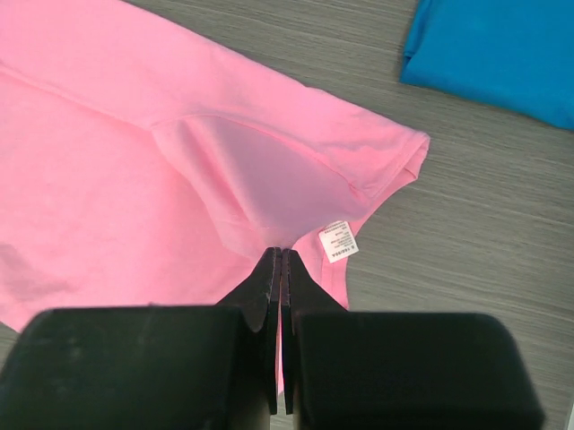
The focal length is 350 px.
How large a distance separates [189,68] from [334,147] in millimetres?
161

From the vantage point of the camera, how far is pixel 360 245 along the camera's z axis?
1.122ft

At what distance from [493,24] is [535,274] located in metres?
0.237

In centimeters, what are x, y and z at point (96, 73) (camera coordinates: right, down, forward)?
(-19.4, -14.3, 35.1)

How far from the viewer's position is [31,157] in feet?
1.158

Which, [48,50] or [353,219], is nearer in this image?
[353,219]

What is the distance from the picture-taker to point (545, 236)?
1.107 ft

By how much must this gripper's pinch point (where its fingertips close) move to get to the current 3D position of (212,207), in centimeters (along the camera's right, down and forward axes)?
(-6.6, -2.5, 17.0)

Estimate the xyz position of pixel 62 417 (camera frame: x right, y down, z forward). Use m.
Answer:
(-0.019, 0.017, 0.029)

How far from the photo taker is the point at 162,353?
32mm

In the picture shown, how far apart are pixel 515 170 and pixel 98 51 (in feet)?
1.416

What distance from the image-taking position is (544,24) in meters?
0.314

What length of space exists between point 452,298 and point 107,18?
1.450 feet

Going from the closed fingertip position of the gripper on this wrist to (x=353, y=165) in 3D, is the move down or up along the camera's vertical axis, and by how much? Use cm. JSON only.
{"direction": "up", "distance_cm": 6.3}

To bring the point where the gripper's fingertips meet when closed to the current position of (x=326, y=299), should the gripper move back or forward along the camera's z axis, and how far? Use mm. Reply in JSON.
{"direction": "back", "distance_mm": 59}

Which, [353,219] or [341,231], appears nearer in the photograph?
[353,219]

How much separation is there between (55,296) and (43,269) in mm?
31

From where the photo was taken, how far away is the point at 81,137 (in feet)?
1.155

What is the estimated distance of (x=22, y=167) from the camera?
1.158 feet

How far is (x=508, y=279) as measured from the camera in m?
0.337

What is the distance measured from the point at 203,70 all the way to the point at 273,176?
5.14 inches

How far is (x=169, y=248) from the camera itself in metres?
0.347

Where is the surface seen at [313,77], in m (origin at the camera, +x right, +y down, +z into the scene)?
(0.025, -0.136, 0.347)

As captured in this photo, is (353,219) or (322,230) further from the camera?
(322,230)

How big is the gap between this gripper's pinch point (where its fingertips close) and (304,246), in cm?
19.2
